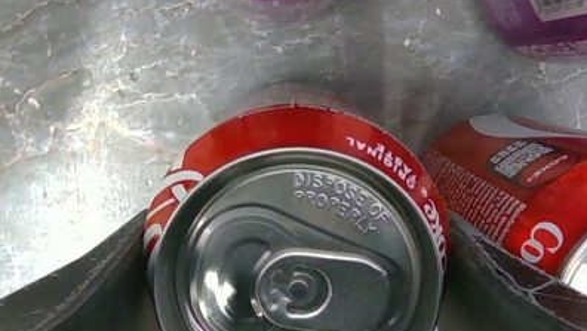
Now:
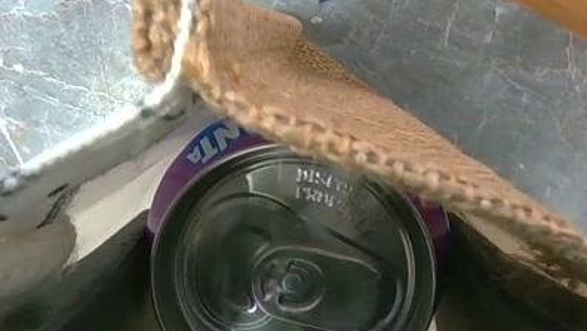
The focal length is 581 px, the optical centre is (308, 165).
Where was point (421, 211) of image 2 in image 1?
moved
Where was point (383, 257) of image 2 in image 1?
moved
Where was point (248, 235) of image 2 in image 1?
moved
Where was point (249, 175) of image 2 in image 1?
moved
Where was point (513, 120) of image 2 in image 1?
out of view
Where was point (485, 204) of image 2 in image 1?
moved
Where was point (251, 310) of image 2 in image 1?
moved
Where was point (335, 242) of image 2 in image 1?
moved
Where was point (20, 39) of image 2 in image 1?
out of view
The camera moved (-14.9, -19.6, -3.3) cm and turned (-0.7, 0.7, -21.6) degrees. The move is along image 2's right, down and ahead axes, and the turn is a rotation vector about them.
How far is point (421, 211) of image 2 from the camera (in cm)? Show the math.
In image 1: it moved, so can't triangulate
Estimated depth ≈ 11.3 cm
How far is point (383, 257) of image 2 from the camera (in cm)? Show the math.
In image 1: it moved, so can't triangulate
Estimated depth ≈ 11.2 cm
